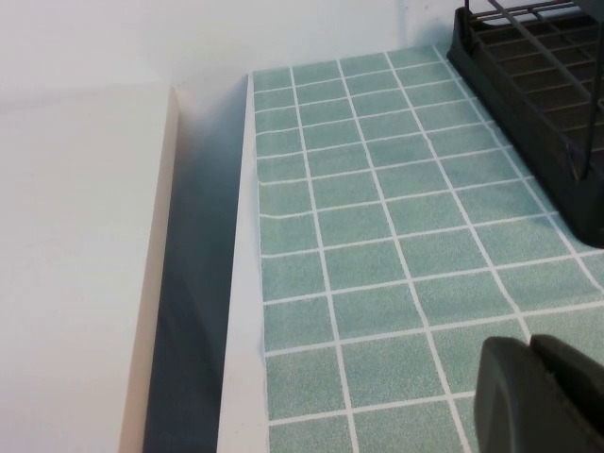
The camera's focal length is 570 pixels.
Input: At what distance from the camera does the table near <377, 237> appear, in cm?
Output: about 42.1 centimeters
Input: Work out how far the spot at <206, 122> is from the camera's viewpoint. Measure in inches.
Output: about 25.7 inches
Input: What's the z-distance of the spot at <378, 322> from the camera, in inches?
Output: about 14.3 inches
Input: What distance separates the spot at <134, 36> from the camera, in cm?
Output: about 58.5 centimeters
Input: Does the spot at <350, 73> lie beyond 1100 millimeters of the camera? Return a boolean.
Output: false
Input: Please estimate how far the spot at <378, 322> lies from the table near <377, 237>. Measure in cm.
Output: about 8.0 centimeters
